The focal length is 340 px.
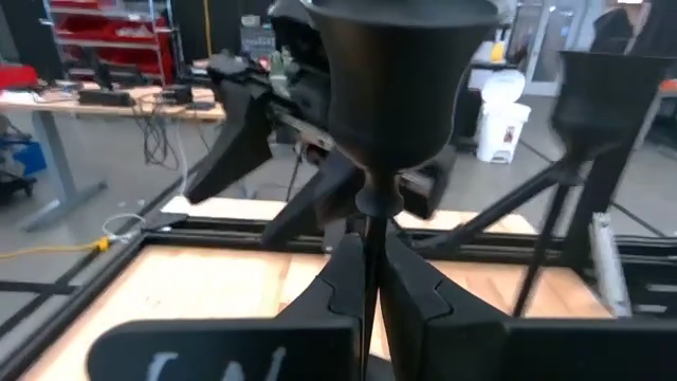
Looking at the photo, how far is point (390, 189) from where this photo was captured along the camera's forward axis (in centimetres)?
8.7

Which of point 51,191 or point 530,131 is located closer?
point 51,191

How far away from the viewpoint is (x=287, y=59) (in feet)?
0.71

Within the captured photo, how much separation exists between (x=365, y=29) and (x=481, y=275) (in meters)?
0.56

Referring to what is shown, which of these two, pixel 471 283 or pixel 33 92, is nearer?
pixel 471 283

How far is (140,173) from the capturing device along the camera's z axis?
2919 millimetres

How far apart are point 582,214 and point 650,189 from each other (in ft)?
11.85

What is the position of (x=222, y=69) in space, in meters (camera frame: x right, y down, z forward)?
(-0.081, -0.084, 0.231)

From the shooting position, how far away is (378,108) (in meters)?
0.07

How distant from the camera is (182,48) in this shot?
4.23 metres

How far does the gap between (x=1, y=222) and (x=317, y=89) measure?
2842 millimetres

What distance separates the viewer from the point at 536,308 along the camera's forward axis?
1.600 feet

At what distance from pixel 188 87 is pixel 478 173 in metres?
2.62

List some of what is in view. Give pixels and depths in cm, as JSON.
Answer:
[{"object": "black candle stick holder", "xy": [397, 96], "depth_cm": 7.2}]

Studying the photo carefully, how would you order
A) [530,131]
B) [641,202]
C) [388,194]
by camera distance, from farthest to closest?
[530,131], [641,202], [388,194]

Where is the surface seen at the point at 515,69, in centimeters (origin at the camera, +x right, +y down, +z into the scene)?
(178.3, -127.0, 347.6)

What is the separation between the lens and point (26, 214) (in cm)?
221.7

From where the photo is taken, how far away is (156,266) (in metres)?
0.53
